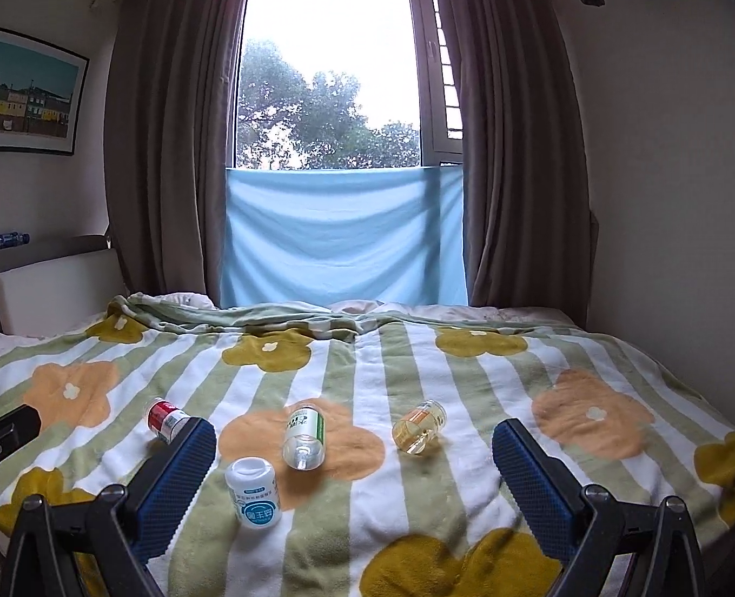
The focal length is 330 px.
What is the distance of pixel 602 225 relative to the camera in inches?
42.81

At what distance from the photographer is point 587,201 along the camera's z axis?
3.702 feet

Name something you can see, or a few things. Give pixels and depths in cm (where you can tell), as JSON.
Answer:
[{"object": "flowered blanket", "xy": [405, 510], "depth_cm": 32.0}, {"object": "blue label", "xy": [254, 491], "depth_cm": 28.5}, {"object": "small yellow-tinted cup", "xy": [419, 426], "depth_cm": 43.1}, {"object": "red-labelled cup", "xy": [166, 419], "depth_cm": 40.2}, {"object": "blue cloth", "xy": [346, 234], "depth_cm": 133.7}, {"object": "green-labelled clear cup", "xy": [304, 436]}]

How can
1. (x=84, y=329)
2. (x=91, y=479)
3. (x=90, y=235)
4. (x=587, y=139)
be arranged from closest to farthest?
(x=91, y=479), (x=84, y=329), (x=90, y=235), (x=587, y=139)

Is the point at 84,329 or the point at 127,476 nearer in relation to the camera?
the point at 127,476

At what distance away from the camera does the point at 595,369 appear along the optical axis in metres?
0.595

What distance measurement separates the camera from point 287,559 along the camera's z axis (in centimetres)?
24.8

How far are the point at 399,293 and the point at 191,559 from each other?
1.299m

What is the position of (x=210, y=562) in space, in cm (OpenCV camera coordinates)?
(-16.0, 26.8, 22.9)

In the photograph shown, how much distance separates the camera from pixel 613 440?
392 millimetres

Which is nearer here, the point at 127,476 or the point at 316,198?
the point at 127,476

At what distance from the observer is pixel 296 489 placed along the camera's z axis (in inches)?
14.14

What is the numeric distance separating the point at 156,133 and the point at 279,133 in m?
0.501

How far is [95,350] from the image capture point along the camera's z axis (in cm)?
61.7

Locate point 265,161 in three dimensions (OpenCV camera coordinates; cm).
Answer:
(-40.8, -56.7, 123.5)

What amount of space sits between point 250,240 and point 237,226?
0.077 metres

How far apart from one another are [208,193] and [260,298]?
476 millimetres

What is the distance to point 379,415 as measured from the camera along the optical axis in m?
0.535
